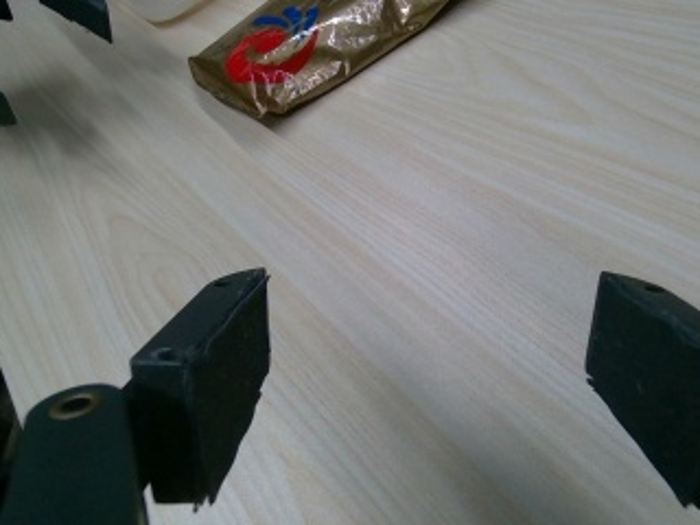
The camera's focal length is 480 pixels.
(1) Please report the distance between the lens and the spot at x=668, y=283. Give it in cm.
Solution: 14.2 centimeters
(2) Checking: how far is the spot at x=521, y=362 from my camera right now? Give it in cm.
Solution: 14.2 centimeters
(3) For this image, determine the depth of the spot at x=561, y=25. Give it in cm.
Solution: 22.6 centimeters
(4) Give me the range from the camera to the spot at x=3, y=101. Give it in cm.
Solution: 22.7 centimeters
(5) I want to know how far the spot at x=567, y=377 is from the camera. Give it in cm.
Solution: 13.5 centimeters
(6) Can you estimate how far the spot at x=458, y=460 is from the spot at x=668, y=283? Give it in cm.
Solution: 8.5 centimeters
